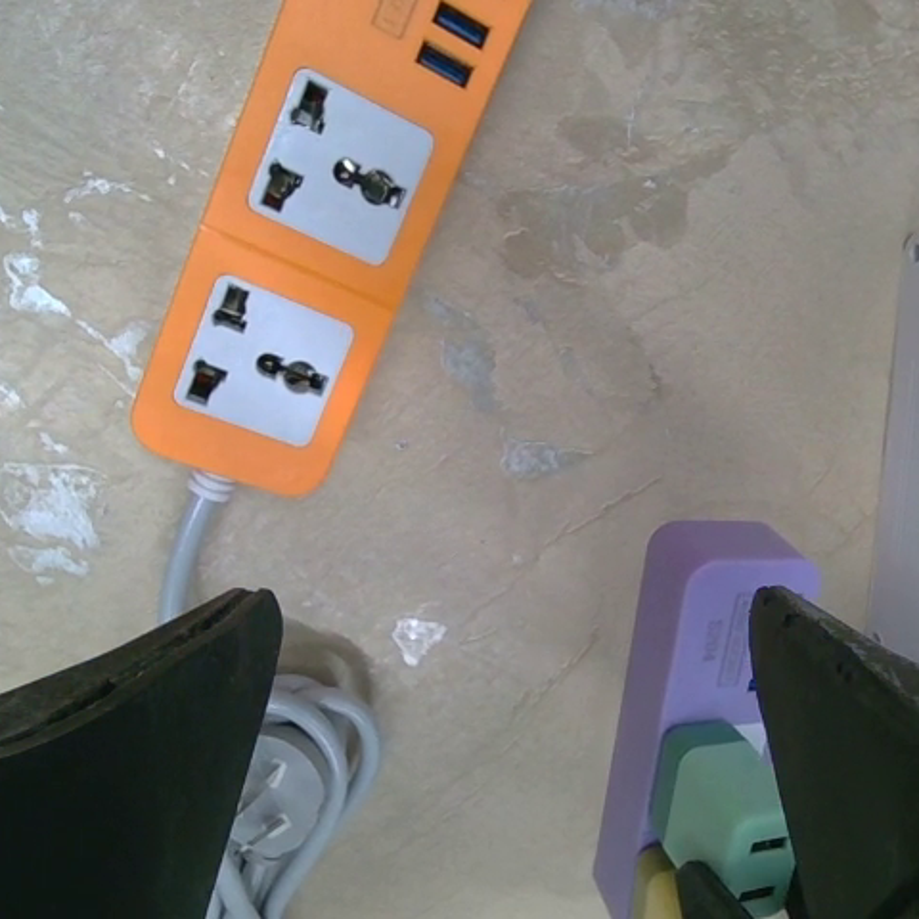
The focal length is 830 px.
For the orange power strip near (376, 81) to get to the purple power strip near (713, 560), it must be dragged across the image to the right.
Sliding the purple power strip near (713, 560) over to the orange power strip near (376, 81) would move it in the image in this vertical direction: up.
